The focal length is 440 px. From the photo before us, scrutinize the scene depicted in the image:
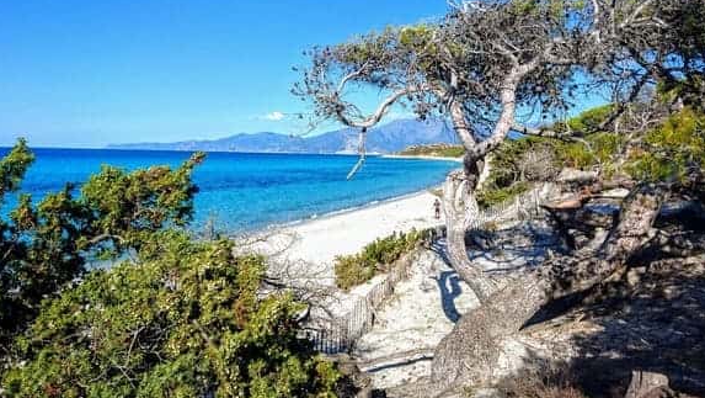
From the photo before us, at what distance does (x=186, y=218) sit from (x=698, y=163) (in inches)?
227

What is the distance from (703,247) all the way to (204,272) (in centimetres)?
832

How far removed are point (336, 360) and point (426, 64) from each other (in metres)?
4.32

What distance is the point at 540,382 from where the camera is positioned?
4.52 meters

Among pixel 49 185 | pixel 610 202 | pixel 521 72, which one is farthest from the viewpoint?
pixel 49 185

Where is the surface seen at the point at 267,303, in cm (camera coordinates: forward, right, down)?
(394, -73, 91)

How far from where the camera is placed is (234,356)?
3.89 m

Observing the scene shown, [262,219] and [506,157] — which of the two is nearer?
[506,157]

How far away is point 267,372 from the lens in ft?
13.7

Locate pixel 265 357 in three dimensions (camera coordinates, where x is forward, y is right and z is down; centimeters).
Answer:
(409, -77, 142)

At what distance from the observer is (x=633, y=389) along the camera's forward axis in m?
3.04

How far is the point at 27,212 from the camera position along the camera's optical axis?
4.74 meters

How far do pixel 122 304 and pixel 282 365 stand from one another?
1.50 metres

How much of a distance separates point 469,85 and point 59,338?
5.22 m

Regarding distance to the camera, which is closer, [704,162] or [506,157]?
[704,162]

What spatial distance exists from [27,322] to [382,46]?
5008 mm

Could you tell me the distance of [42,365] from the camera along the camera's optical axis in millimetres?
4030

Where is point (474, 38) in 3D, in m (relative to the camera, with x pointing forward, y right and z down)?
(5.24, 1.52, -1.98)

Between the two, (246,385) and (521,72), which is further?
(521,72)

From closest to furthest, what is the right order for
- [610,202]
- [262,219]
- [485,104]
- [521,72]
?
[521,72] → [485,104] → [610,202] → [262,219]

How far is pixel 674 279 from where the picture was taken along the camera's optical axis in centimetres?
723

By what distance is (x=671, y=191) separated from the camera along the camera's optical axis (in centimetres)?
503

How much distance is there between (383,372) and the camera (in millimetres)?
6890
